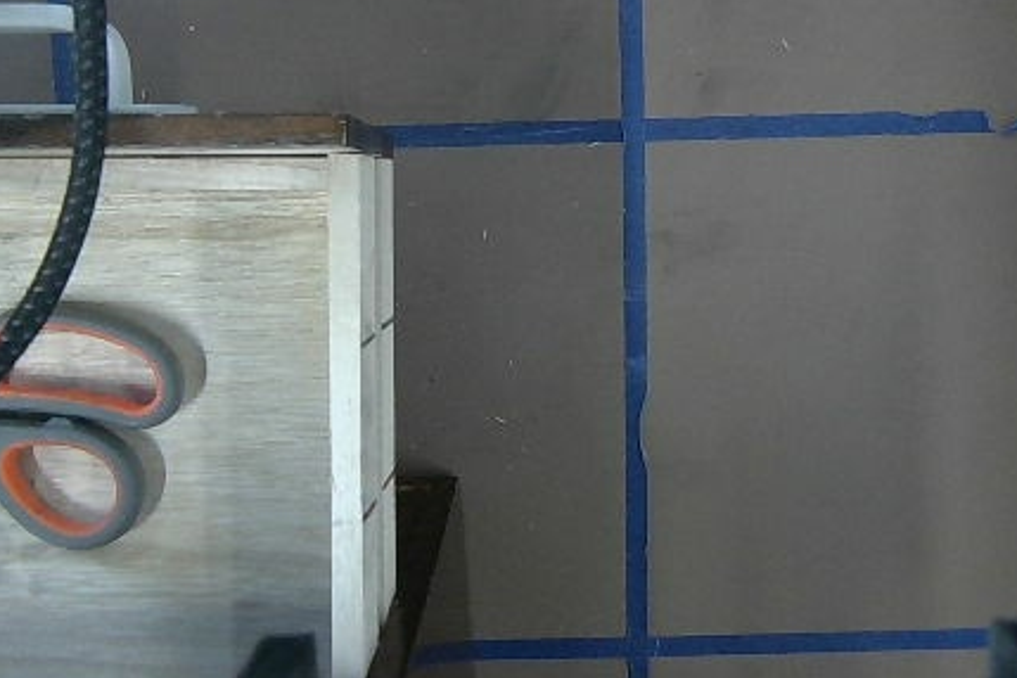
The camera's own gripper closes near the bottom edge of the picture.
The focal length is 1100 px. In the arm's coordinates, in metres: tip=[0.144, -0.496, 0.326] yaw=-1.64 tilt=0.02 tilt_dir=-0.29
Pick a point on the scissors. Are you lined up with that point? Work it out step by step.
Scissors: at (46, 442)
Going straight down, the gripper lands at: (595, 318)
Error right in the image: about -0.183 m
Error up in the image: about -0.017 m
Image right, in the arm's axes = (cos(yaw), sin(yaw)) = (cos(-1.64), sin(-1.64)) = (-0.069, -0.998)
Image up, in the arm's axes = (-sin(yaw), cos(yaw)) = (0.998, -0.069)
Move = error right * image right + error up * image up = -0.183 * (-0.069, -0.998) + (-0.017) * (0.998, -0.069) = (-0.004, 0.184) m
New position = tip + move = (0.144, -0.496) + (-0.004, 0.184) = (0.140, -0.312) m
Distance to move = sqrt((-0.004)^2 + 0.184^2) = 0.184 m
Lined up (within 0.02 m)? 0.184 >= 0.02, so no
